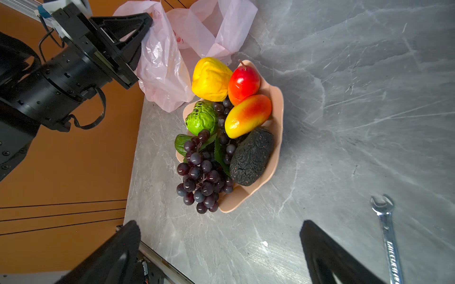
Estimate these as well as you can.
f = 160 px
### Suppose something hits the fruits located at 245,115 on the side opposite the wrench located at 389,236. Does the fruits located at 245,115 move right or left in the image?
right

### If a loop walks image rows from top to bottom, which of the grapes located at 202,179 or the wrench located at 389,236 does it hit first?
the grapes

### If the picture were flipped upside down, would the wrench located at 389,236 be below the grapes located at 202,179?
no

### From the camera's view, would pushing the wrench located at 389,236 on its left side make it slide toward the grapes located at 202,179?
no

